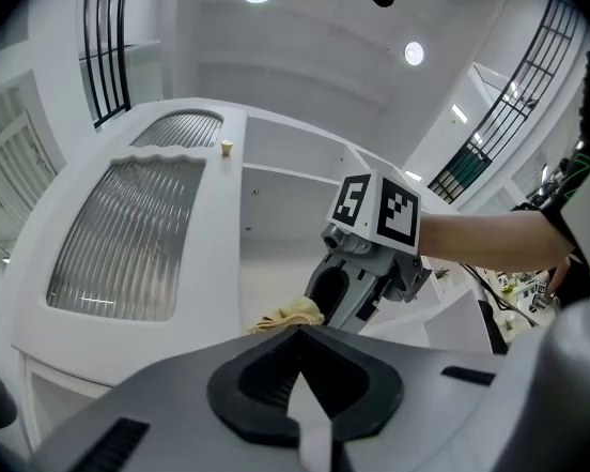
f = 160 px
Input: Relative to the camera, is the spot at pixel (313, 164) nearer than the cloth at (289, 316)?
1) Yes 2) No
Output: 2
